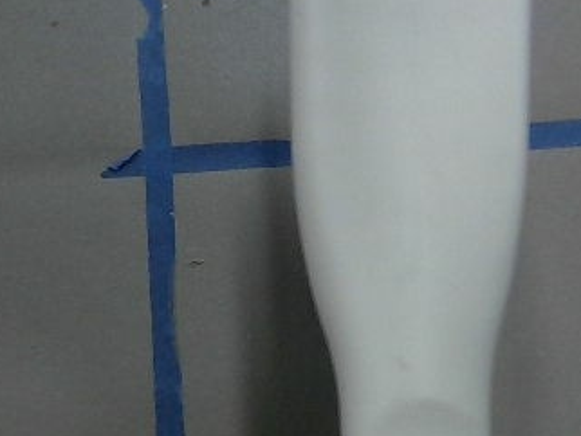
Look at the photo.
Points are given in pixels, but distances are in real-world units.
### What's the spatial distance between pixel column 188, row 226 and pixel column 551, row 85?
Approximately 14.3 cm.

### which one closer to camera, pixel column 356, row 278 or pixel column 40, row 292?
Pixel column 356, row 278.

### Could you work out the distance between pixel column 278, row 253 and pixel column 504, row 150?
Approximately 14.6 cm.

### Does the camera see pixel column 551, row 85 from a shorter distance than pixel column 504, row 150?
Nope.

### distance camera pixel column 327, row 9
Approximately 17.1 cm.

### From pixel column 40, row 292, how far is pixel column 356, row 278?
Approximately 17.2 cm.

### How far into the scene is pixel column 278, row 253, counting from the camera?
Approximately 30.2 cm.

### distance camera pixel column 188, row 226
Approximately 30.4 cm.

